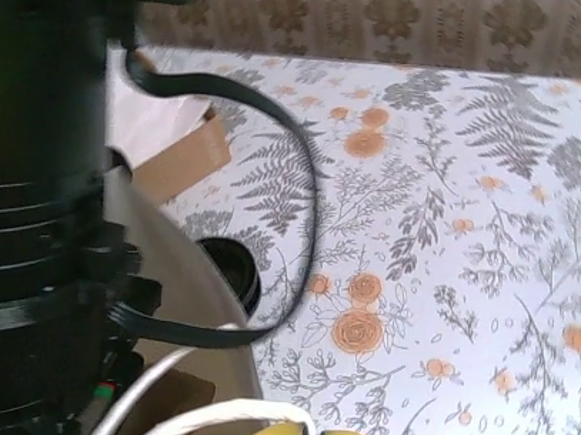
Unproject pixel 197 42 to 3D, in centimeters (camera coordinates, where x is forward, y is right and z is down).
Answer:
(82.5, -13.4, -25.3)

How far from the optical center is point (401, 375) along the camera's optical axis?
40.2 centimetres

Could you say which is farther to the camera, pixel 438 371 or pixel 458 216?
pixel 458 216

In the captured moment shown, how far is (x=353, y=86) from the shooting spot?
0.638 m

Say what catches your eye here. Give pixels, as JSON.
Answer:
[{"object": "takeout coffee", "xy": [229, 271]}, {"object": "thin black cable", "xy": [313, 183]}]

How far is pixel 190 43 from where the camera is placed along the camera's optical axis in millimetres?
831

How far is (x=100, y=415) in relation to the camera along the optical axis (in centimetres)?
14.9

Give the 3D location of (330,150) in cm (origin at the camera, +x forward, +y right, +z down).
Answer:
(57.3, 4.1, -6.8)

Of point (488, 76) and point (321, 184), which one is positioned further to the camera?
point (488, 76)

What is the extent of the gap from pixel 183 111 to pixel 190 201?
9.7cm

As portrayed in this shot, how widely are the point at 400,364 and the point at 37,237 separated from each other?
1.111 feet

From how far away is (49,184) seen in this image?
114 millimetres

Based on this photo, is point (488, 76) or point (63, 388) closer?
point (63, 388)

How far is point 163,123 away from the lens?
0.576 meters

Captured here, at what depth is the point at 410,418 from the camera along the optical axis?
38.0cm

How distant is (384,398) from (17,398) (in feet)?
1.006

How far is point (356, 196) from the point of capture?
527 mm

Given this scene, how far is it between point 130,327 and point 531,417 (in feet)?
1.047
